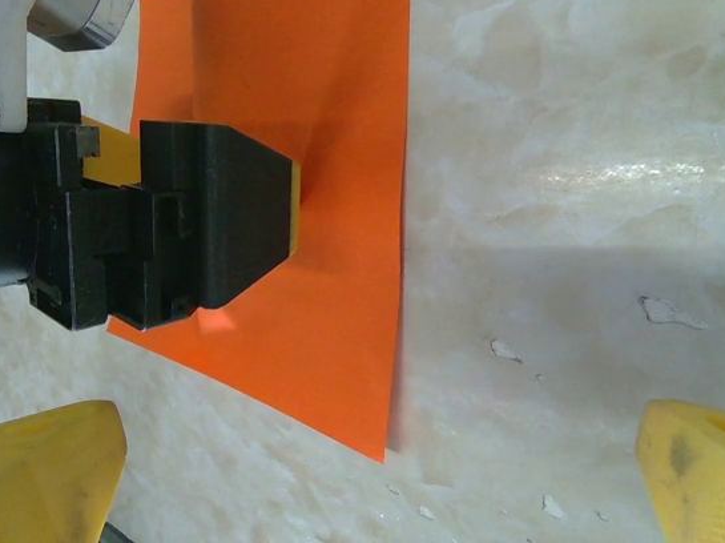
[request] Along the approach direction, how far is the orange sheet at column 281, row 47 past the fingertips? A rough figure will do.
[reply] 16 centimetres
[request] wrist view, fingers at the orange sheet, up or down?
[reply] up
[request] Sideways distance, fingertips to the orange sheet? A rough figure will do.
[reply] left: 4 centimetres
